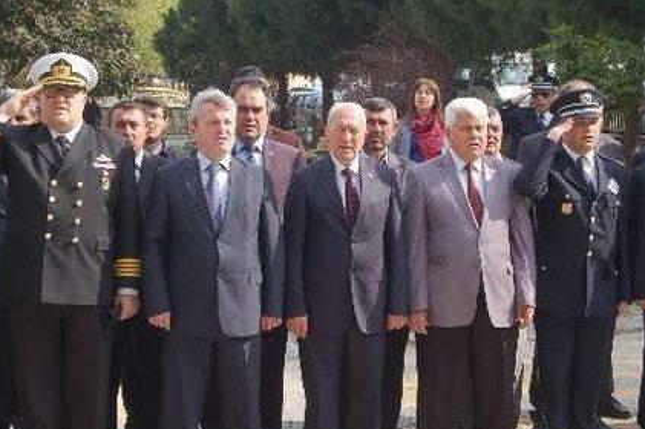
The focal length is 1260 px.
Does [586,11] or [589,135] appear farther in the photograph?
[586,11]

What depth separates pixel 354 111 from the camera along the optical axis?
643cm

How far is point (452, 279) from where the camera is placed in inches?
255

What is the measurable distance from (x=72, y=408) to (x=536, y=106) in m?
5.14

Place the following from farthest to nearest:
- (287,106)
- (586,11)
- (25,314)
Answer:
(287,106), (586,11), (25,314)

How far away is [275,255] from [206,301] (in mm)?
439

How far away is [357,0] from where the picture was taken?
105ft

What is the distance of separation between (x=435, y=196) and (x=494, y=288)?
560 millimetres

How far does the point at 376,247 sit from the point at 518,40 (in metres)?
16.6

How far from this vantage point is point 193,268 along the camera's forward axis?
6174 mm

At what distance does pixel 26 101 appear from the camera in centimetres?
638

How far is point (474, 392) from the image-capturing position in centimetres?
666

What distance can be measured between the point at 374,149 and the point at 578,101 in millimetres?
1187

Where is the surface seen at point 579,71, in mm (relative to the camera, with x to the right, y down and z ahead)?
(3354, -1866, 16293)

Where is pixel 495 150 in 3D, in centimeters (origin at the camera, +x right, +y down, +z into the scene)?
(94, -35, 684)

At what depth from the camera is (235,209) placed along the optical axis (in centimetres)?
625

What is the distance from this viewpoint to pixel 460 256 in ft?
21.3

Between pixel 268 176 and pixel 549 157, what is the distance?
146 centimetres

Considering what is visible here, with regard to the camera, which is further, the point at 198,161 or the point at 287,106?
the point at 287,106

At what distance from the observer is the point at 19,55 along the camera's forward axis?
63.7 feet

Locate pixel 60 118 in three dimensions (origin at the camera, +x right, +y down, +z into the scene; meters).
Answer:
(-1.29, -0.47, 6.16)

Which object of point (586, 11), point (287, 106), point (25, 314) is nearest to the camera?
point (25, 314)
